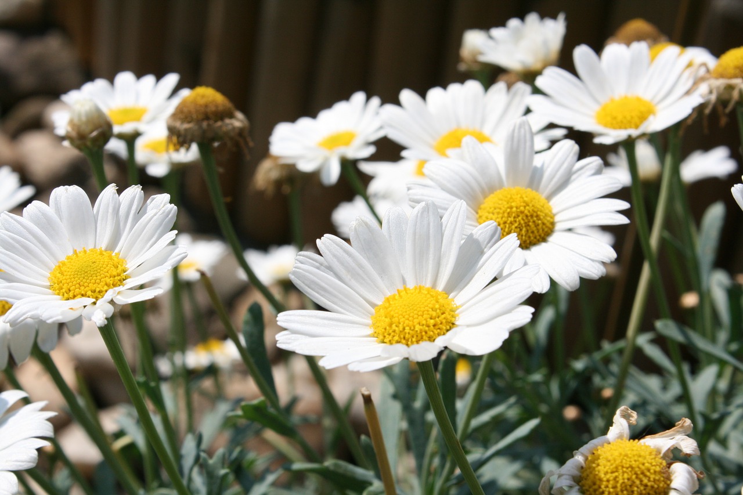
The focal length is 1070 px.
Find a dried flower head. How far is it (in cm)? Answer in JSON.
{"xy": [208, 119], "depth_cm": 21.5}
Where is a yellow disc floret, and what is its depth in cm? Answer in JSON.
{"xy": [625, 470], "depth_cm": 15.9}
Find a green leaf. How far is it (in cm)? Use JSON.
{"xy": [257, 342], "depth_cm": 21.1}
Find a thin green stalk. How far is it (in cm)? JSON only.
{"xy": [255, 368], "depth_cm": 20.2}
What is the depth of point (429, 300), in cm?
16.9
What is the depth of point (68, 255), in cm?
18.1
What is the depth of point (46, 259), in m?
0.180
